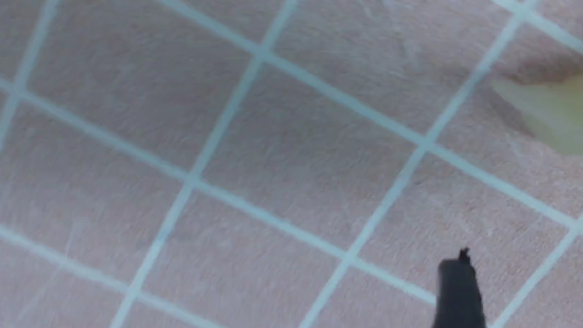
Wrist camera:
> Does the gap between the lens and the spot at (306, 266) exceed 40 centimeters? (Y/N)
N
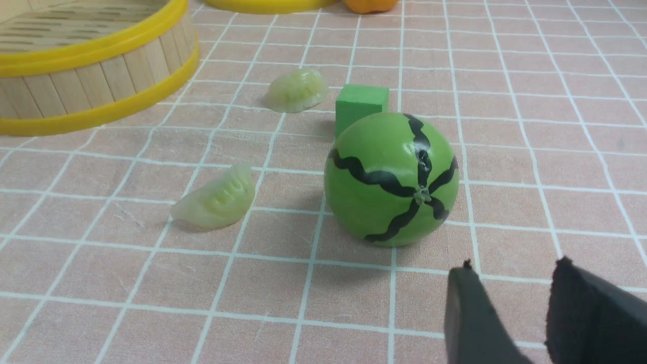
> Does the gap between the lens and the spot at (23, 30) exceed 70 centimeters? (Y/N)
N
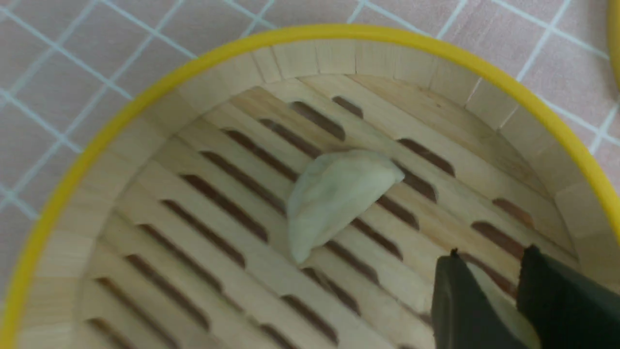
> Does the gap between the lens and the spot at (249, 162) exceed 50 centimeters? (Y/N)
N
